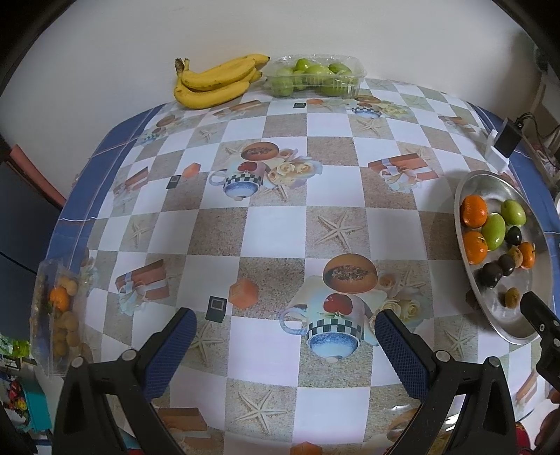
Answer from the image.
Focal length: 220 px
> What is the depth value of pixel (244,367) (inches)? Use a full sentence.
Pixel (244,367) is at a depth of 7 inches.
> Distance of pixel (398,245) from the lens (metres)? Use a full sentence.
The depth of pixel (398,245) is 0.20 metres.
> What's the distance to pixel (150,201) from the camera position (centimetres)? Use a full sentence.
In camera coordinates, pixel (150,201) has a depth of 27 centimetres.
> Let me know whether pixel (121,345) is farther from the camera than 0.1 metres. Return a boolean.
True
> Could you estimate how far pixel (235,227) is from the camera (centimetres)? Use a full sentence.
Measured from the camera, pixel (235,227) is 23 centimetres away.
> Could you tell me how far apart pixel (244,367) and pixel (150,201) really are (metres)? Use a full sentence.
The direct distance between pixel (244,367) and pixel (150,201) works out to 0.26 metres.
